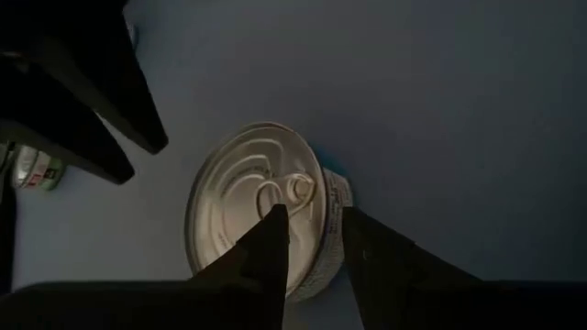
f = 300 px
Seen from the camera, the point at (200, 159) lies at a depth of 217 millimetres.
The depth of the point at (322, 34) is 177 millimetres.
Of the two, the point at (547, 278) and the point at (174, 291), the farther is the point at (547, 278).
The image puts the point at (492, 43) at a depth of 122 millimetres.
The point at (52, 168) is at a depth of 360 millimetres.
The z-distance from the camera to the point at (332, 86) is 164 millimetres.
